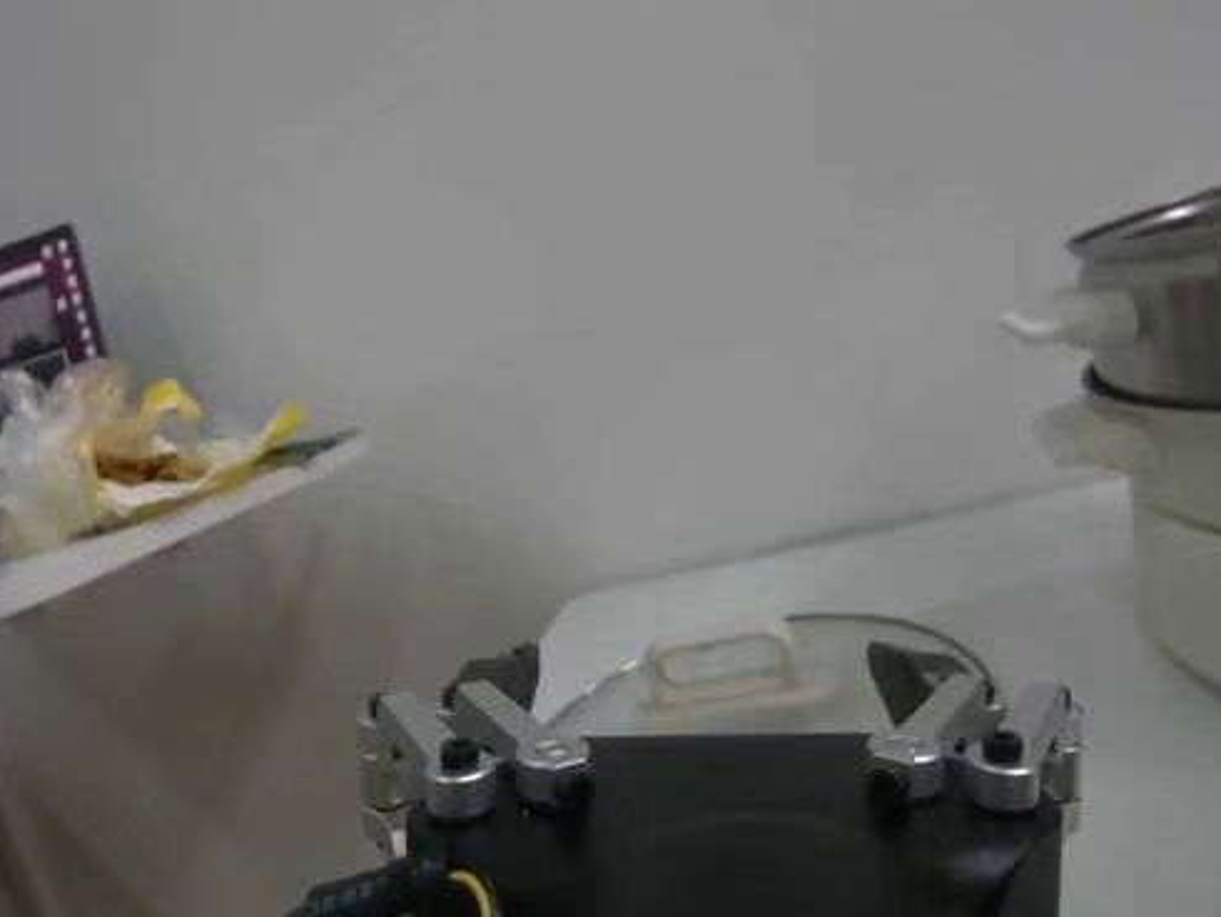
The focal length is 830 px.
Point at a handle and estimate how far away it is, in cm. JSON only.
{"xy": [1090, 317], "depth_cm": 36.8}
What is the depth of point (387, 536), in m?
0.858
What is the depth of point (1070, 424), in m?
0.406
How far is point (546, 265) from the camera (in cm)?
74.9
